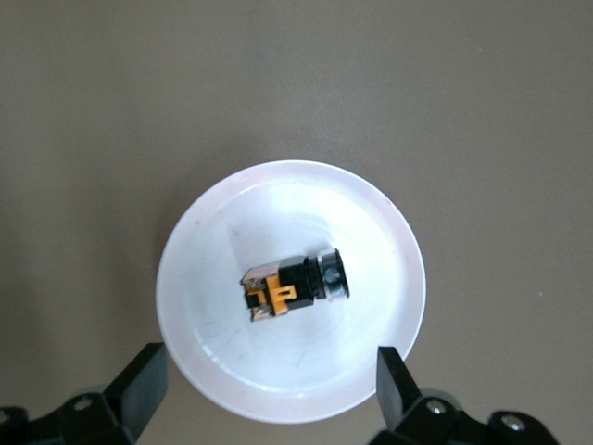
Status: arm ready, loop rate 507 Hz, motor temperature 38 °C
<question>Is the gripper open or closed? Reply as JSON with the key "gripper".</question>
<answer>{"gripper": "open"}</answer>
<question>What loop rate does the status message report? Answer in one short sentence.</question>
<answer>The reported loop rate is 507 Hz.</answer>
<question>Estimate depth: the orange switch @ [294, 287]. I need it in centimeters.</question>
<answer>22.7</answer>
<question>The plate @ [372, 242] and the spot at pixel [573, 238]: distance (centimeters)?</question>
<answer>16.6</answer>
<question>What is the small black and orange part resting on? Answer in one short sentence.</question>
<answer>It is resting on a round white dish.</answer>
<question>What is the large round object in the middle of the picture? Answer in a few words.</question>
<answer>A white plate or shallow dish</answer>
